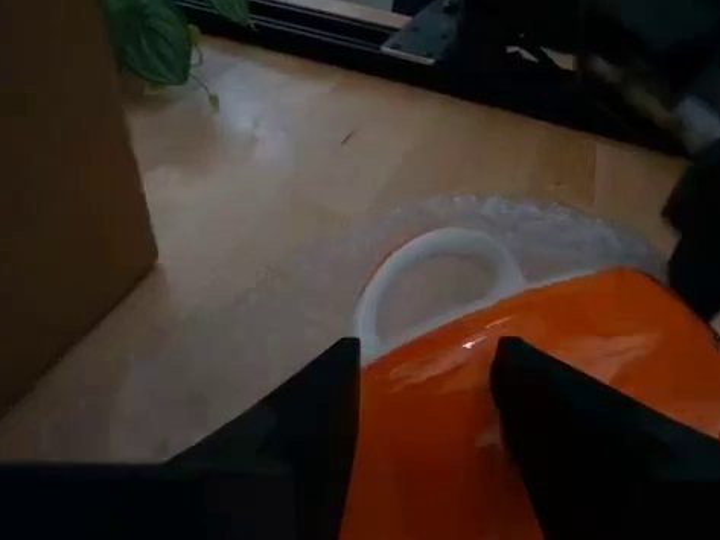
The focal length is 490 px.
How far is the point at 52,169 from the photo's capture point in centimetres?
16.3

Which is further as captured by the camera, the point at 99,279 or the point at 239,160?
the point at 239,160

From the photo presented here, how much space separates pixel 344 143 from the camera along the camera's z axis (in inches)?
12.88

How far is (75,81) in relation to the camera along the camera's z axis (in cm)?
16.2

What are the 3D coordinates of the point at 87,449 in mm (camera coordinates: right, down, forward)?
(-90, 60, 166)

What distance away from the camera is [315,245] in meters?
0.25

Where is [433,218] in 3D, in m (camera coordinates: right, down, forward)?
(0.042, -0.029, 0.279)

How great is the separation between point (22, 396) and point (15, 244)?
0.187ft

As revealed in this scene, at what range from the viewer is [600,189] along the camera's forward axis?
309mm

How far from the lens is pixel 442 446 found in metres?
0.10

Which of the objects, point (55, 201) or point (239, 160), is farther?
point (239, 160)

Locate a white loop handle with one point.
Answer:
(440, 277)

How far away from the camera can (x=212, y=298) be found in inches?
8.70

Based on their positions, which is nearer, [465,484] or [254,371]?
[465,484]

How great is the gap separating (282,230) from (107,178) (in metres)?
0.09

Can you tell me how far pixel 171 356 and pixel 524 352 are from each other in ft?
0.49

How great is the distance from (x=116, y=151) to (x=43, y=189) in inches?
1.38

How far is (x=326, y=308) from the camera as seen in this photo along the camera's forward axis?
22.5 centimetres
